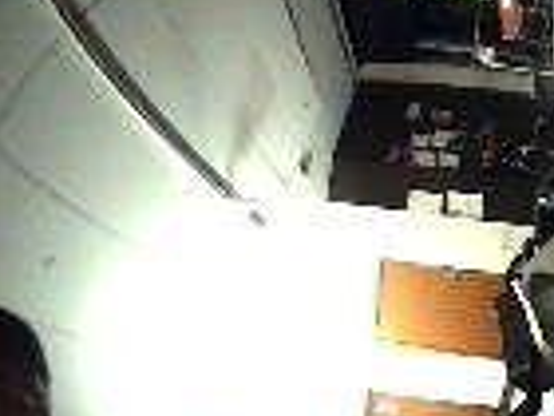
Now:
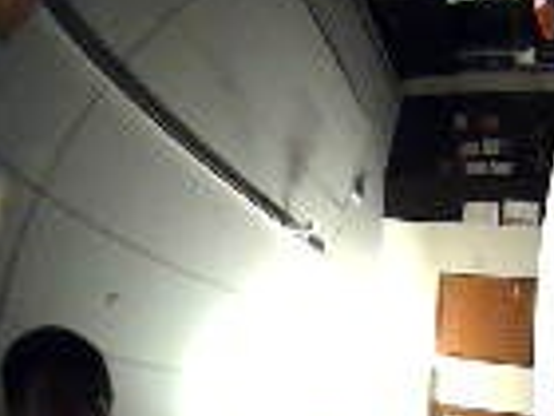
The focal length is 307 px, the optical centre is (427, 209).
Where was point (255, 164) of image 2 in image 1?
[202, 130]
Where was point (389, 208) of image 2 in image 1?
[334, 191]
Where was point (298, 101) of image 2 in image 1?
[254, 71]
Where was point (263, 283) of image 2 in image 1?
[201, 257]
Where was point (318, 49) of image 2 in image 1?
[280, 20]
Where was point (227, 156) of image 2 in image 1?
[174, 119]
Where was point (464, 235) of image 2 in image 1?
[408, 224]
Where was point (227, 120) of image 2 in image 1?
[180, 83]
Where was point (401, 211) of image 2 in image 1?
[346, 196]
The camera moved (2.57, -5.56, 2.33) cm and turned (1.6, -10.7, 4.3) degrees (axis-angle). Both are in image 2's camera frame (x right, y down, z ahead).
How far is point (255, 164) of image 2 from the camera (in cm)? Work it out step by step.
In image 1: (202, 130)
Lens distortion: too large to triangulate
Depth ≈ 225.6 cm
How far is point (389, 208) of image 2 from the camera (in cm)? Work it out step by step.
In image 1: (334, 191)
Lens distortion: small
Corrected for the turn = (334, 191) rotated by (-1.6, 10.7, -4.3) degrees = (393, 205)
Disparity in x = 393 - 389 = 4 px, too small to triangulate
Depth ≈ 455.9 cm
